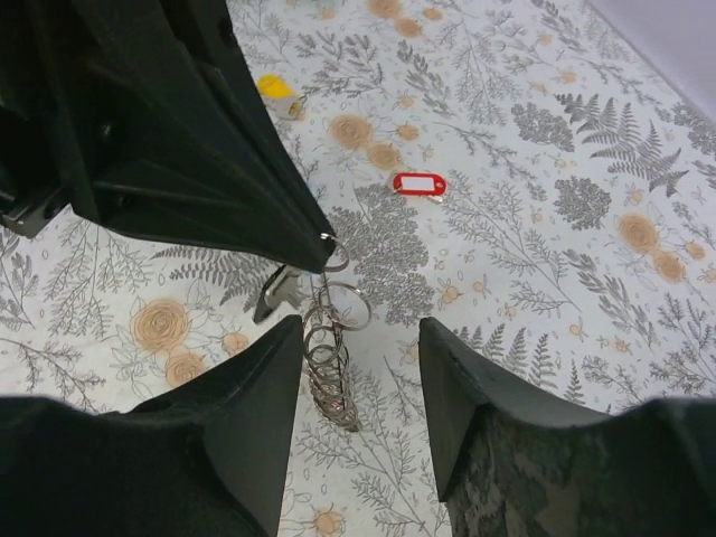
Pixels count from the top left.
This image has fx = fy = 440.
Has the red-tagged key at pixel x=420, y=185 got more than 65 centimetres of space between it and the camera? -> no
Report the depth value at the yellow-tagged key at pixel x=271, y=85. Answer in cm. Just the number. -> 41.4
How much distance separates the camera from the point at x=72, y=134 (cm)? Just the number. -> 11.5
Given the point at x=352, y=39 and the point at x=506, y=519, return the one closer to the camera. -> point at x=506, y=519
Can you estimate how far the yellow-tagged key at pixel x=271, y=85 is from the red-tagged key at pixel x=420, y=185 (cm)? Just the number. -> 17.1
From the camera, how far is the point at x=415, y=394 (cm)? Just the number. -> 32.7
